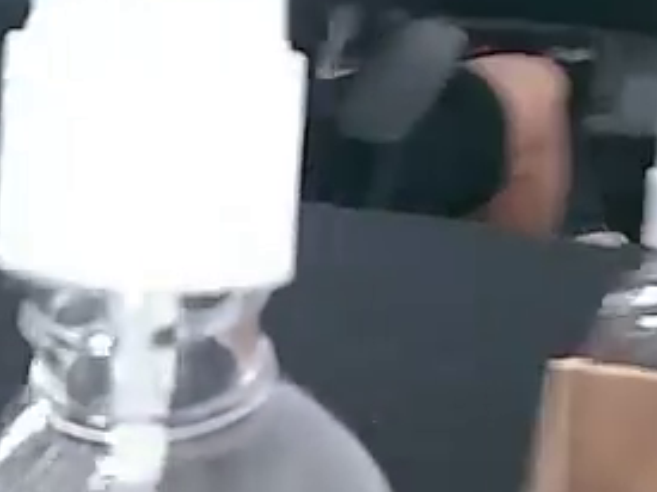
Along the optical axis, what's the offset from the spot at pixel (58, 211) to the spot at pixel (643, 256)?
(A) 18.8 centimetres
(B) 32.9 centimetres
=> B
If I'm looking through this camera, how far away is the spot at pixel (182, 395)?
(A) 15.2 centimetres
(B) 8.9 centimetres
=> B
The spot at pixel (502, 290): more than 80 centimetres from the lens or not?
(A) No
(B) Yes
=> A
